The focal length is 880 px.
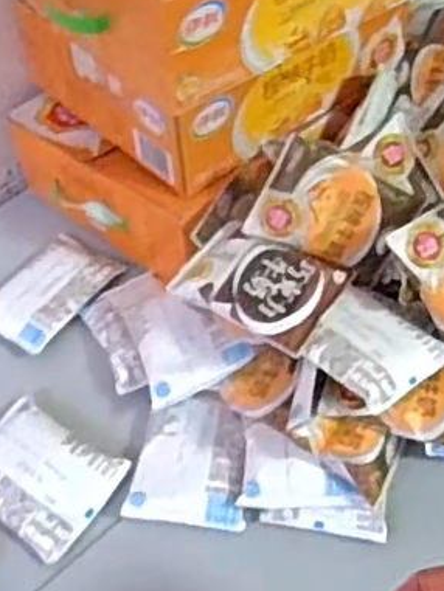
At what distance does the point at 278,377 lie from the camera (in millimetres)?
762

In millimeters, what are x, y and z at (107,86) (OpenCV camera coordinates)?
(-105, -192, 791)

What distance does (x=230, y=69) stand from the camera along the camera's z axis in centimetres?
72.0

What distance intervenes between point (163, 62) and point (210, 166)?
140 millimetres

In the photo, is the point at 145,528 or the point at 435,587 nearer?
the point at 435,587

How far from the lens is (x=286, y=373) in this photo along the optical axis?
2.502 ft

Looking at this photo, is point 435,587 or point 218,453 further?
point 218,453

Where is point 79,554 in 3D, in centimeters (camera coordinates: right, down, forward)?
(-11.3, 20.4, 72.9)

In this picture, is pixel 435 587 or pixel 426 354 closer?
pixel 435 587

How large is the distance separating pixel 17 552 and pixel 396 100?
56.4cm

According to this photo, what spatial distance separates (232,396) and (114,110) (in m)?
0.29

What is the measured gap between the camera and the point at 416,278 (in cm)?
70.4

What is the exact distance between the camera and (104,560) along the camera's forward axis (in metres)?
0.73

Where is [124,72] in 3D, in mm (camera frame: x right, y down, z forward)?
(-85, -195, 749)

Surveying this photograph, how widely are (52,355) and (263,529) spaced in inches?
10.47

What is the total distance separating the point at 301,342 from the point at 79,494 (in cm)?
22.5

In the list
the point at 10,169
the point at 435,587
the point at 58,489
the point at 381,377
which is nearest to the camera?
the point at 435,587

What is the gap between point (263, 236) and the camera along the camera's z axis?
765mm

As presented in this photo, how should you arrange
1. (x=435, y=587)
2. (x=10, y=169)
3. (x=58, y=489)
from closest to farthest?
(x=435, y=587) < (x=58, y=489) < (x=10, y=169)

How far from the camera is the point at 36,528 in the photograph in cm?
74.1

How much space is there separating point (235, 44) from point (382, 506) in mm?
387

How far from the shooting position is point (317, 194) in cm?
74.6

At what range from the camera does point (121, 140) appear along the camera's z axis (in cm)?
85.7
